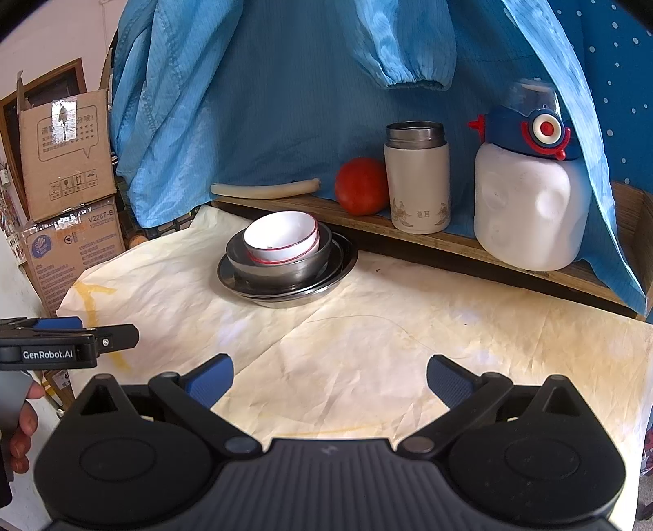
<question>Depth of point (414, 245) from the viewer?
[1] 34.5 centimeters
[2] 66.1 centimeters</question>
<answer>1</answer>
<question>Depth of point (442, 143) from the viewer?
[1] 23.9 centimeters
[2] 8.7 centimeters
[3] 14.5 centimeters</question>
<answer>1</answer>
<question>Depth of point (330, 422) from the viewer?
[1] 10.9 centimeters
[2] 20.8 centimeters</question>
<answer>2</answer>
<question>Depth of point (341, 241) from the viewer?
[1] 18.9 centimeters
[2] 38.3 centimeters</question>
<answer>2</answer>
